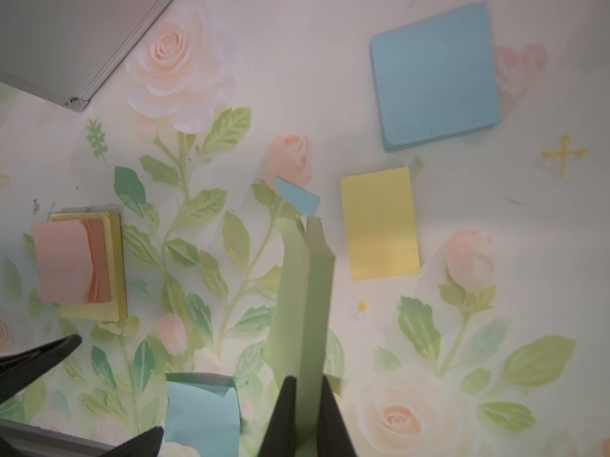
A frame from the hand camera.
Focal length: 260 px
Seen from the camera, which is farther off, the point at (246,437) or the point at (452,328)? the point at (246,437)
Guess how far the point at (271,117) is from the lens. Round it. 23 centimeters
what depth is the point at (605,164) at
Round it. 18 centimeters
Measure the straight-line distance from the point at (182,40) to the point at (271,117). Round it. 11 centimeters
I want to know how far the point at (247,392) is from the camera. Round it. 24 centimeters
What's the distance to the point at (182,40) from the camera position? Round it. 24 centimeters
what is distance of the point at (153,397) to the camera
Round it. 26 centimeters
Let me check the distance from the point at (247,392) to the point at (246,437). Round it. 4 centimeters
